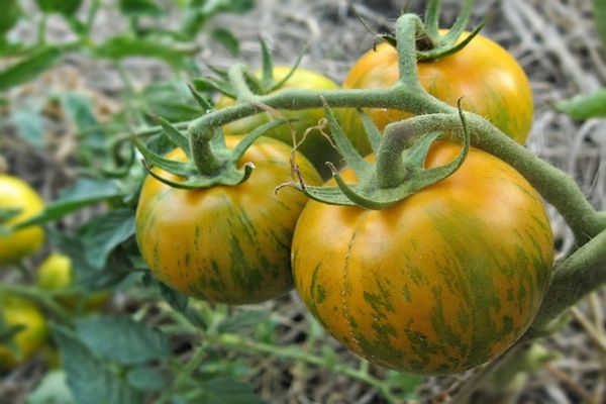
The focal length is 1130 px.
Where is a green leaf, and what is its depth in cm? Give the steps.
Position in the image: (77, 199)
Opposite edges: (16, 226), (116, 182)
Apparent size = √((116 - 16)² + (226 - 182)²) = 109 px
True size ≈ 4.1 cm
Distance = focal length × true size / apparent size = 1130 × 4.1 / 109 = 42.5 cm
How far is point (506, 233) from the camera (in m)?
0.274
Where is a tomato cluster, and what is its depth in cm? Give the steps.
Position in the image: (373, 258)
Opposite edges: (139, 239), (548, 221)
Apparent size = √((548 - 139)² + (239 - 221)²) = 409 px
True size ≈ 10.3 cm
Distance = focal length × true size / apparent size = 1130 × 10.3 / 409 = 28.5 cm
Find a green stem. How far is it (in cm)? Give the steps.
Position in the image: (314, 101)
Opposite edges: (191, 121), (445, 105)
Apparent size = √((445 - 191)² + (121 - 105)²) = 255 px
True size ≈ 6.7 cm
Distance = focal length × true size / apparent size = 1130 × 6.7 / 255 = 29.7 cm
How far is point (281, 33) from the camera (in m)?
0.653
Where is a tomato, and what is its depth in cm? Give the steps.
Position in the image: (429, 268)
Opposite edges: (304, 300), (550, 237)
Apparent size = √((550 - 304)² + (300 - 237)²) = 254 px
True size ≈ 6.2 cm
Distance = focal length × true size / apparent size = 1130 × 6.2 / 254 = 27.6 cm
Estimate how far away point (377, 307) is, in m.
0.276
